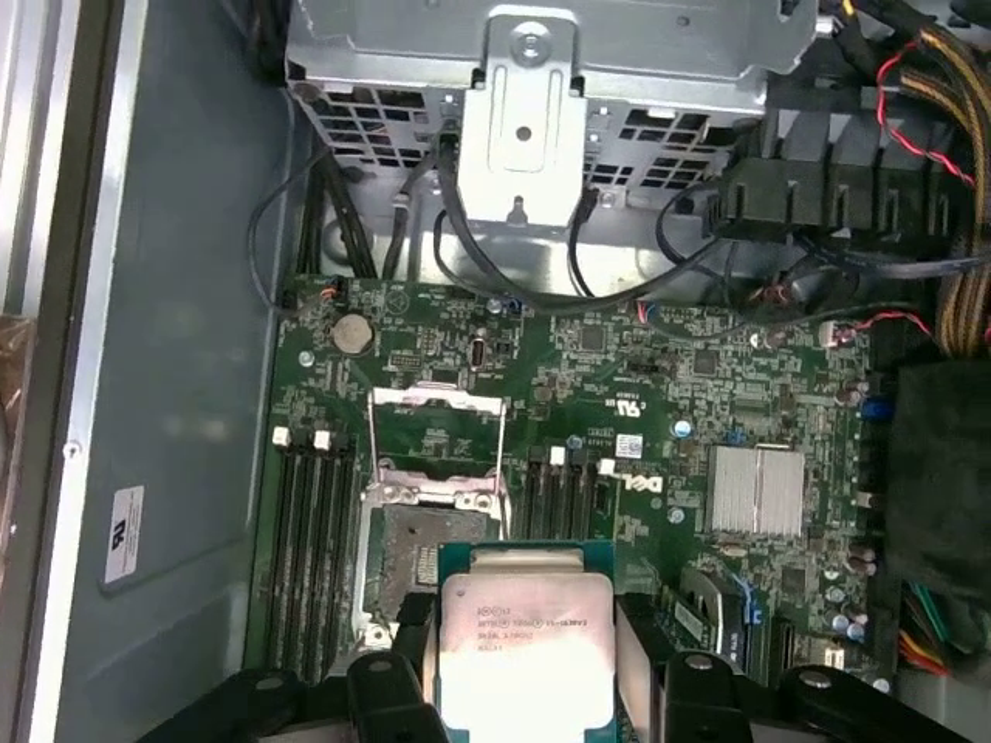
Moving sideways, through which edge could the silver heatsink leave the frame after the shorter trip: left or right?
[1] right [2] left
[1]
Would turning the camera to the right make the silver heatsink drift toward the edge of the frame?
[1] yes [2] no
[2]
